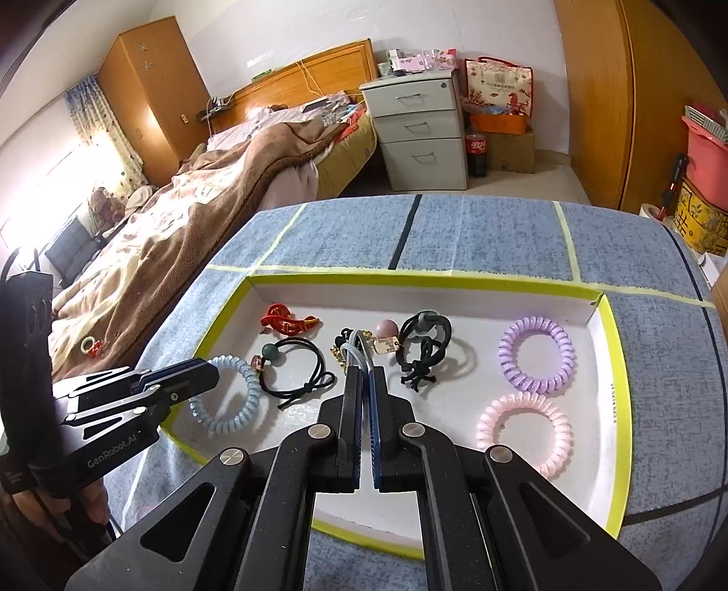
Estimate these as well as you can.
depth to the spot at (244, 419) - 0.164 meters
the spot at (278, 119) observed depth - 1.274 meters
the spot at (550, 340) depth - 0.148 meters
